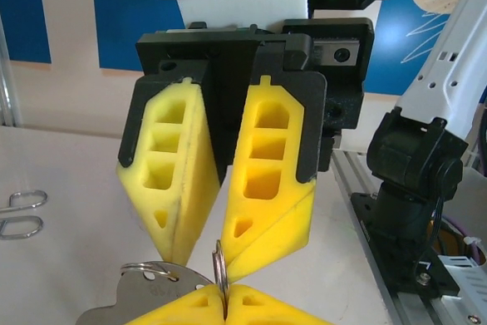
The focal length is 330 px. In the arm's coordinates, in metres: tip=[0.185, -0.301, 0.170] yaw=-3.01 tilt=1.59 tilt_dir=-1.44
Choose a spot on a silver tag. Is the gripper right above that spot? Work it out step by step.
Silver tag: at (172, 281)
Going straight down, the gripper lands at: (226, 303)
Error right in the picture ≈ -0.018 m
Error up in the picture ≈ 0.014 m
Picture right, in the arm's axes = (cos(yaw), sin(yaw)) = (cos(-3.01), sin(-3.01)) = (-0.991, -0.131)
Picture up, in the arm's axes = (-sin(yaw), cos(yaw)) = (0.131, -0.991)
Move = error right × picture right + error up × picture up = -0.018 × (-0.991, -0.131) + 0.014 × (0.131, -0.991) = (0.020, -0.012) m
Target = tip + move = (0.185, -0.301) + (0.020, -0.012) = (0.205, -0.313) m
Distance to move = √(0.020² + (-0.012)²) = 0.023 m
Lined up (within 0.02 m)? 0.023 ≥ 0.02, so no
